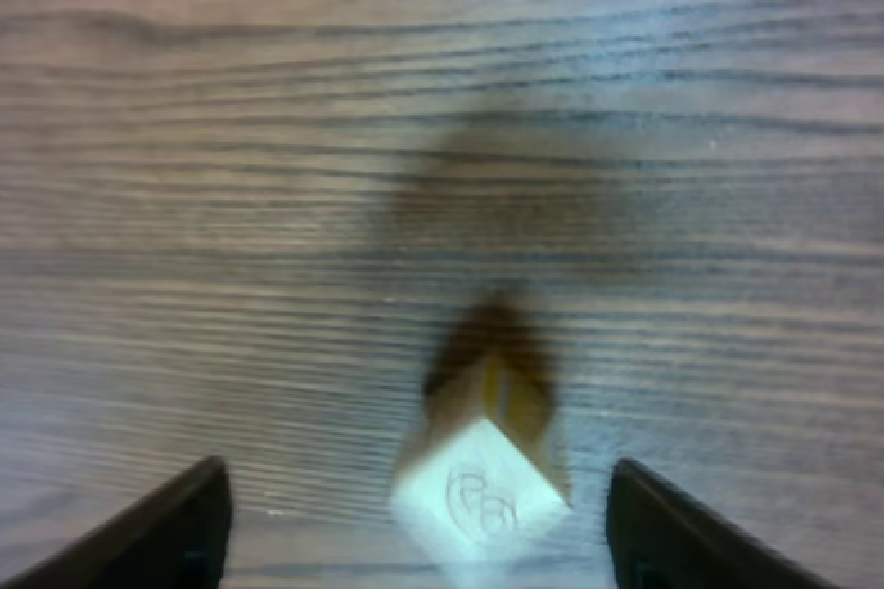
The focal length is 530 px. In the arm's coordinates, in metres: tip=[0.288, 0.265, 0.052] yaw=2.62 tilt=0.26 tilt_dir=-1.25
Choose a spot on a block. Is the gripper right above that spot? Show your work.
Block: at (480, 501)
Spot straight below the gripper: (443, 405)
Error right in the picture: about 0.011 m
Error up in the picture: about -0.015 m
Picture right, in the arm's axes = (cos(yaw), sin(yaw)) = (cos(2.62), sin(2.62)) = (-0.867, 0.498)
Picture up, in the arm's axes = (-sin(yaw), cos(yaw)) = (-0.498, -0.867)
Move = error right * picture right + error up * picture up = 0.011 * (-0.867, 0.498) + (-0.015) * (-0.498, -0.867) = (-0.002, 0.018) m
Target = tip + move = (0.288, 0.265) + (-0.002, 0.018) = (0.286, 0.283) m
Length of the move = sqrt((-0.002)^2 + 0.018^2) = 0.018 m
Lined up (within 0.02 m)? 0.018 < 0.02, so yes
